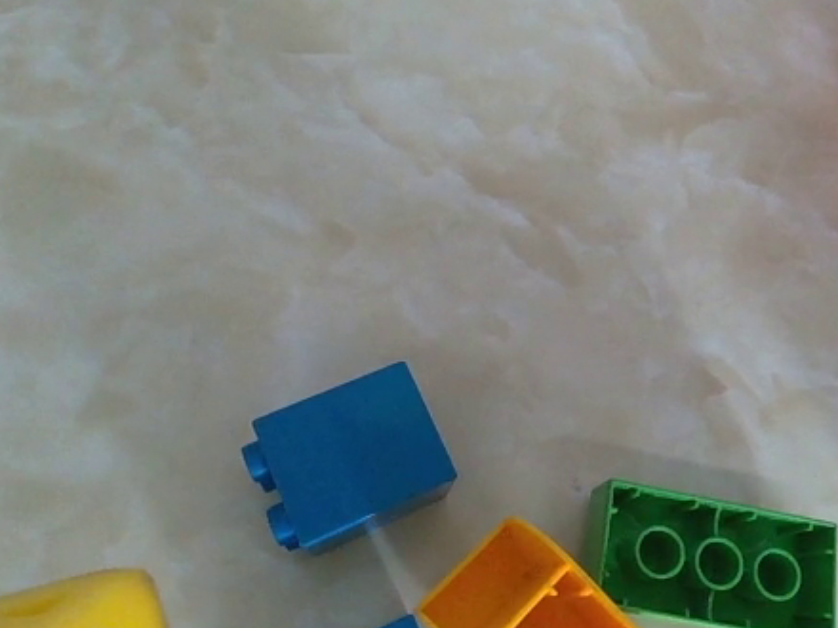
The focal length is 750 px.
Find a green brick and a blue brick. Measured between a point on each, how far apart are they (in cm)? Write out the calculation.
Green brick: at (680, 556), depth: about 19.0 cm
Blue brick: at (355, 455), depth: about 17.4 cm
Difference across the image: about 8.4 cm
Depth difference = 19.0 - 17.4 = 1.6 cm
Straight-line distance = sqrt(difference across the image^2 + depth difference^2) = sqrt(8.4^2 + 1.6^2) = 8.6 cm
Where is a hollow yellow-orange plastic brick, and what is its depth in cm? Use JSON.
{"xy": [518, 613], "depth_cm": 15.8}
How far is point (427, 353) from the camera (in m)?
0.22
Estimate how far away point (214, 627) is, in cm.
18.4
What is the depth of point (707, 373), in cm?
23.2
